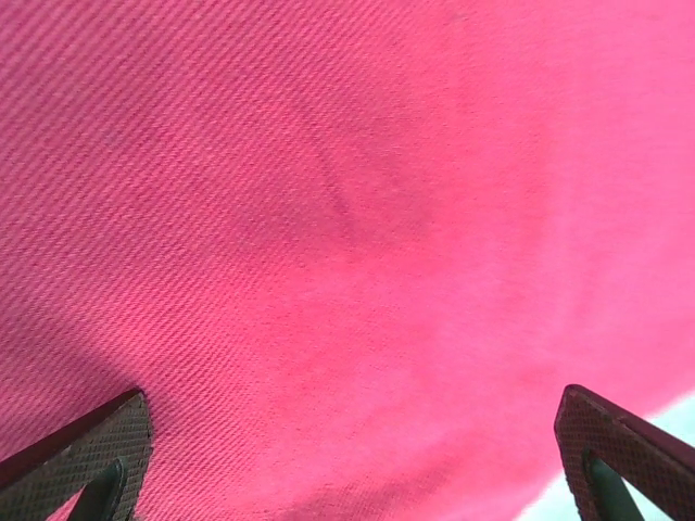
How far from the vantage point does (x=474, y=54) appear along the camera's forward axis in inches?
4.18

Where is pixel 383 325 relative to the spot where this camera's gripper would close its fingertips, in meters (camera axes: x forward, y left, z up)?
(0.025, -0.009, 0.016)

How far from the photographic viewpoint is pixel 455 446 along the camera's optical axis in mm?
152

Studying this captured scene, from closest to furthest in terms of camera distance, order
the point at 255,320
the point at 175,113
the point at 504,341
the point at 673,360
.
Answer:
1. the point at 175,113
2. the point at 255,320
3. the point at 504,341
4. the point at 673,360

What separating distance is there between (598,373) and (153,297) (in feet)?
0.574

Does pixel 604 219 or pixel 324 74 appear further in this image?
pixel 604 219

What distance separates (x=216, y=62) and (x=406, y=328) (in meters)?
0.084

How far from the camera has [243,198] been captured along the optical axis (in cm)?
9.3

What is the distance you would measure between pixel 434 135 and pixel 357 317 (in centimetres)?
5.2

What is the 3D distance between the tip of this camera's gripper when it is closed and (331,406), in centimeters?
2.8

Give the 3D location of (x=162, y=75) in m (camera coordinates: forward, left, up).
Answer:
(0.080, 0.035, 0.036)

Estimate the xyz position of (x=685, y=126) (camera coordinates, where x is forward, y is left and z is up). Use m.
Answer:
(0.151, -0.122, 0.049)

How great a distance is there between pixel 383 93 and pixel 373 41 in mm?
11

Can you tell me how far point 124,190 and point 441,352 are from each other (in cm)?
9.9

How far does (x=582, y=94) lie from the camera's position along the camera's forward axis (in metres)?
0.126

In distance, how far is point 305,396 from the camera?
0.384ft

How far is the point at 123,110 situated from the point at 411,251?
2.95 inches

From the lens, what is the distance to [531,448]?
17.4cm

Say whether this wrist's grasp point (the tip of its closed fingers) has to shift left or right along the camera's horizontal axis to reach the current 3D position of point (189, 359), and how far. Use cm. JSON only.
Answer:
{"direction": "left", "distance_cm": 3.8}

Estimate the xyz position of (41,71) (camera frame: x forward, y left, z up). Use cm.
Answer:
(7.2, 5.2, 3.3)

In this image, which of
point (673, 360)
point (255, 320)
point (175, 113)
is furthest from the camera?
point (673, 360)

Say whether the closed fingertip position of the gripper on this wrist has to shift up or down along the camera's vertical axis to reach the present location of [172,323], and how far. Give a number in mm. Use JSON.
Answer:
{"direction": "up", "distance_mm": 20}

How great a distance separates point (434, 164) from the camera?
0.365ft

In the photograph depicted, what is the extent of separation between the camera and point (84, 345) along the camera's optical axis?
0.089 metres

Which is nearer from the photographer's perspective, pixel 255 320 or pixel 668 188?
pixel 255 320

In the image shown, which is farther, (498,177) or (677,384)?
(677,384)

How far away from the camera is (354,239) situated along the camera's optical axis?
0.108 m
